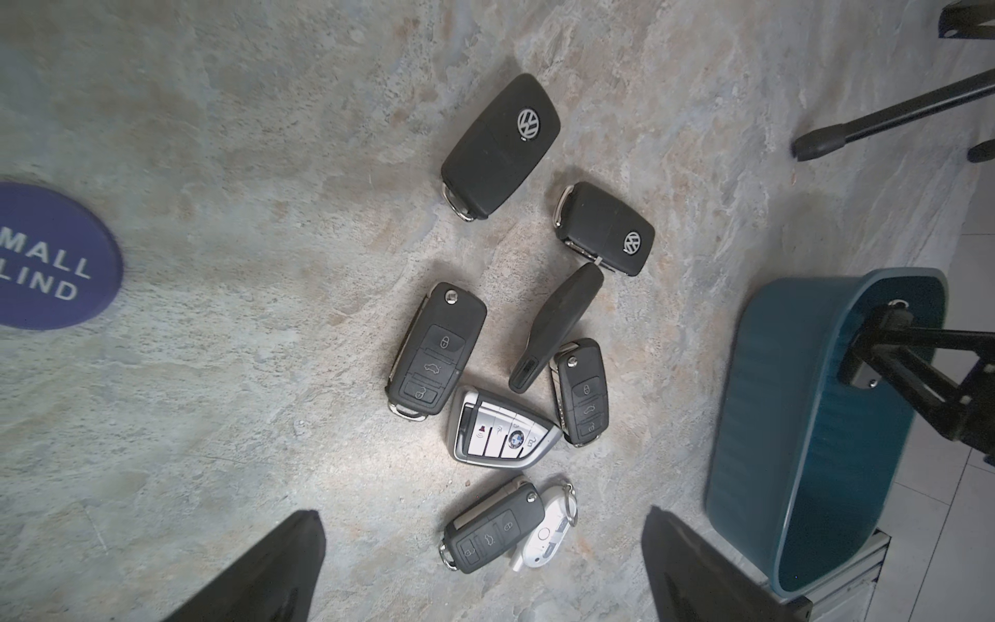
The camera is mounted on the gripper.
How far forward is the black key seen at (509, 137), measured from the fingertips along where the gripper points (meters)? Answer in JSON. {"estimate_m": 0.119}
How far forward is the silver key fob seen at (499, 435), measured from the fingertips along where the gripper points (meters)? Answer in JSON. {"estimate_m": 0.089}
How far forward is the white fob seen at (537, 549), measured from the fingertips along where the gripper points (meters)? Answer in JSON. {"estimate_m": 0.082}
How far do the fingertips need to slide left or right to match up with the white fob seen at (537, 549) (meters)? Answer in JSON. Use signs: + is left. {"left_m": -0.035}
